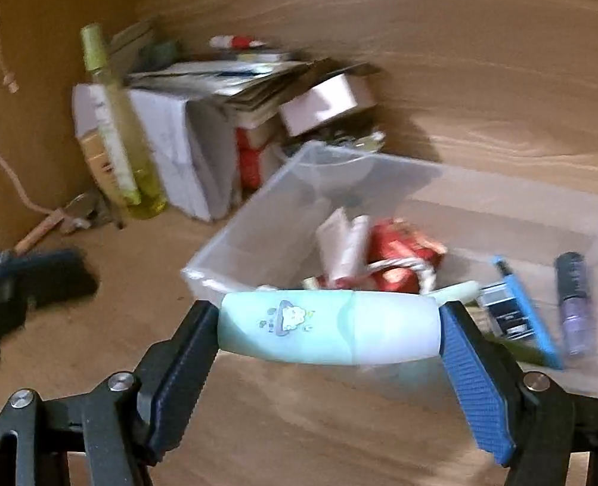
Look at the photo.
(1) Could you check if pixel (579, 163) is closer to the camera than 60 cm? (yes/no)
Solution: Yes.
